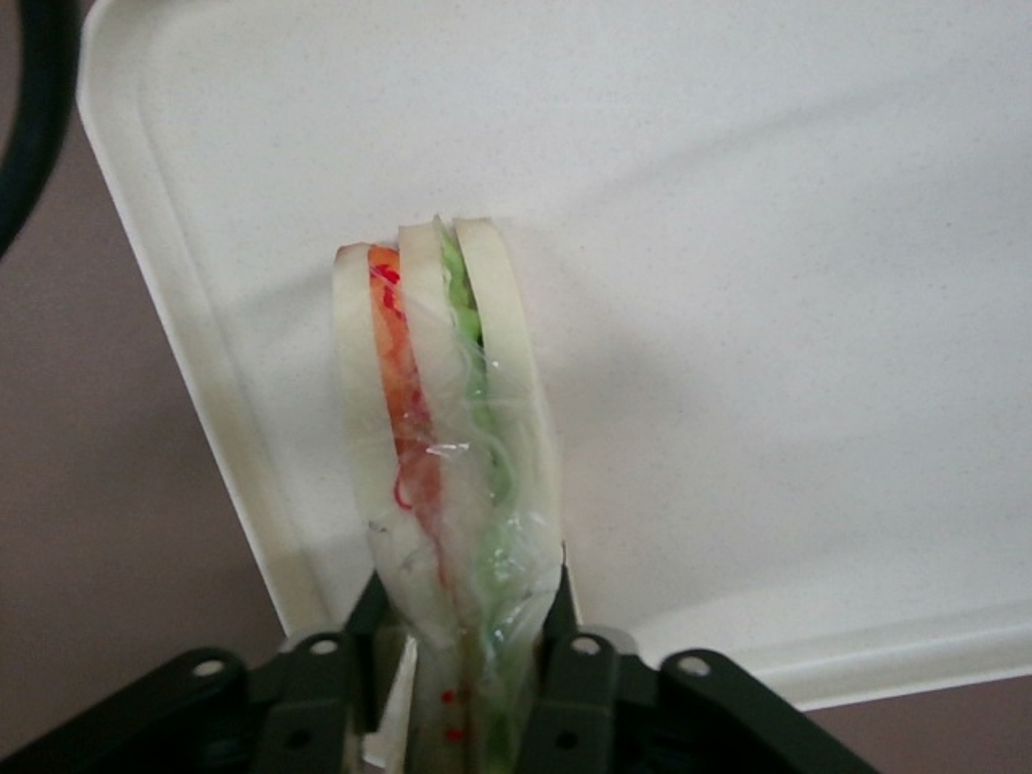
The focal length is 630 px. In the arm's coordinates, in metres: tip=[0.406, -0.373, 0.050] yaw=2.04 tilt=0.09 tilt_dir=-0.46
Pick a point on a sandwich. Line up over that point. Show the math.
Sandwich: at (444, 468)
Going straight down, the gripper lands at: (474, 595)
Offset right in the picture ≈ -0.002 m
Offset up in the picture ≈ 0.042 m
Picture right, in the arm's axes = (cos(yaw), sin(yaw)) = (cos(2.04), sin(2.04)) = (-0.452, 0.892)
Picture up, in the arm's axes = (-sin(yaw), cos(yaw)) = (-0.892, -0.452)
Move = offset right × picture right + offset up × picture up = -0.002 × (-0.452, 0.892) + 0.042 × (-0.892, -0.452) = (-0.037, -0.021) m
Target = tip + move = (0.406, -0.373) + (-0.037, -0.021) = (0.369, -0.394) m
Distance to move = √((-0.037)² + (-0.021)²) = 0.043 m
Already lined up (within 0.02 m)? 0.043 ≥ 0.02, so no
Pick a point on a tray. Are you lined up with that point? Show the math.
Tray: at (774, 323)
Going straight down, the gripper lands at: (474, 595)
Offset right in the picture ≈ 0.086 m
Offset up in the picture ≈ 0.066 m
Picture right, in the arm's axes = (cos(yaw), sin(yaw)) = (cos(2.04), sin(2.04)) = (-0.452, 0.892)
Picture up, in the arm's axes = (-sin(yaw), cos(yaw)) = (-0.892, -0.452)
Move = offset right × picture right + offset up × picture up = 0.086 × (-0.452, 0.892) + 0.066 × (-0.892, -0.452) = (-0.098, 0.047) m
Target = tip + move = (0.406, -0.373) + (-0.098, 0.047) = (0.308, -0.326) m
Distance to move = √((-0.098)² + 0.047²) = 0.109 m
Lined up (within 0.02 m)? 0.109 ≥ 0.02, so no
